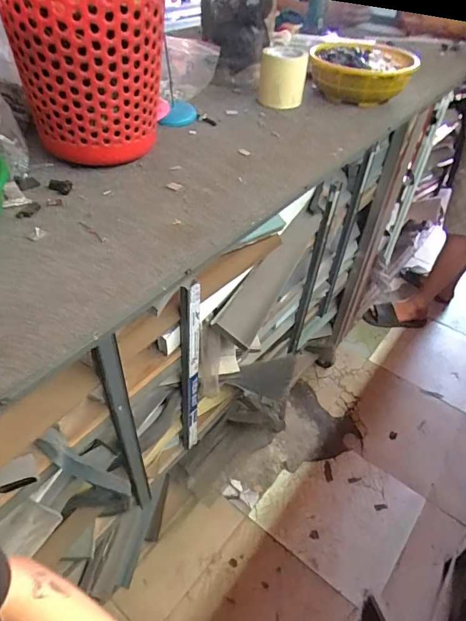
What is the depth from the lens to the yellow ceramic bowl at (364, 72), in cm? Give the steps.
Edges: (309, 53), (418, 68)
Real size across the line of sight ≈ 23.9 cm
Size in the image = √((418 − 309)² + (68 − 53)²) = 110 px
Focal length ≈ 440 px
Distance = focal length × real size / size in the image = 440 × 23.9 / 110 = 95.6 cm
